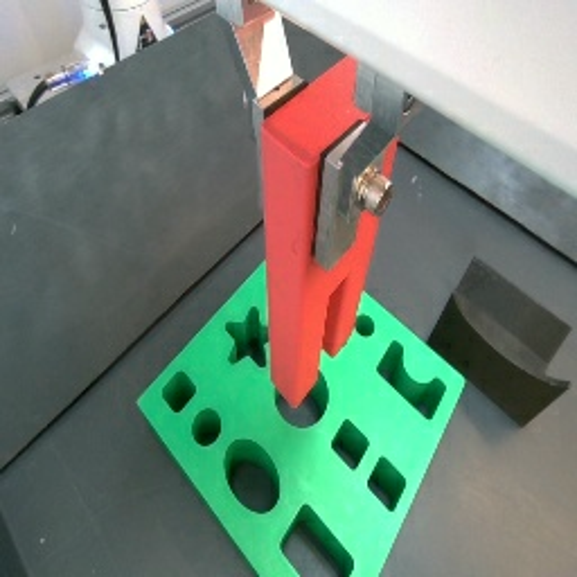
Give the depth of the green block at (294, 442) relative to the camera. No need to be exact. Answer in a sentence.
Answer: Seen from the camera, the green block at (294, 442) lies at a depth of 32 centimeters.
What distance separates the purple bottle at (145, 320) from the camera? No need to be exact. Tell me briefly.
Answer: I can't find the purple bottle in this picture.
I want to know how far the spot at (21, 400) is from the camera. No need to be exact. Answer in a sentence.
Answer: Relative to the camera, the spot at (21, 400) sits at a depth of 34 centimeters.
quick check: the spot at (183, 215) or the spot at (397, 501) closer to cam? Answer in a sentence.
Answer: Between the spot at (397, 501) and the spot at (183, 215), the nearer to the camera turns out to be the spot at (397, 501).
